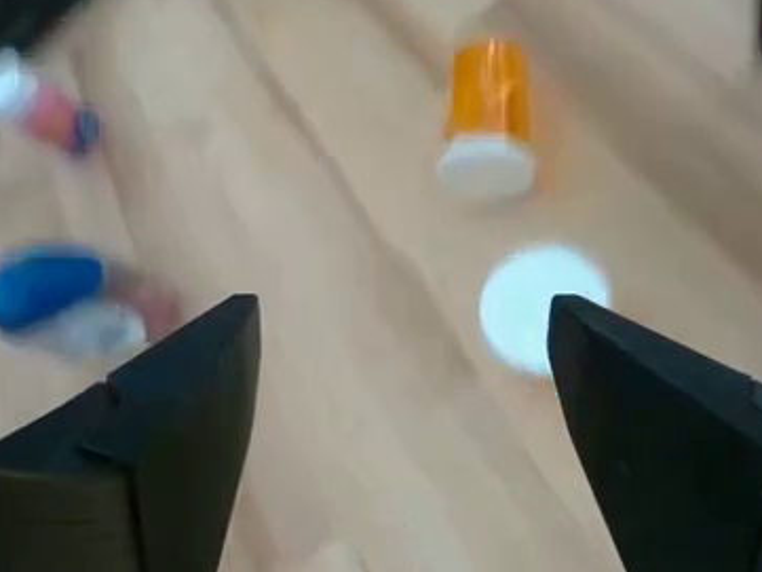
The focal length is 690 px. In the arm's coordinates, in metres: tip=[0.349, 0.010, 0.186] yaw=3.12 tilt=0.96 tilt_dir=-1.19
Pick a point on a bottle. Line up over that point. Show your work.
Bottle: pixel (22, 100)
Spot straight below the gripper: (627, 469)
Gap right in the image ≈ -0.325 m
Gap up in the image ≈ 0.241 m
Image right, in the arm's axes = (cos(yaw), sin(yaw)) = (cos(3.12), sin(3.12)) = (-1.000, 0.022)
Image up, in the arm's axes = (-sin(yaw), cos(yaw)) = (-0.022, -1.000)
Move = gap right × image right + gap up × image up = -0.325 × (-1.000, 0.022) + 0.241 × (-0.022, -1.000) = (0.320, -0.248) m
Target = tip + move = (0.349, 0.010) + (0.320, -0.248) = (0.669, -0.238) m
Length of the move = √(0.320² + (-0.248)²) = 0.405 m
Lined up to begin with (within 0.02 m)? 0.405 ≥ 0.02, so no
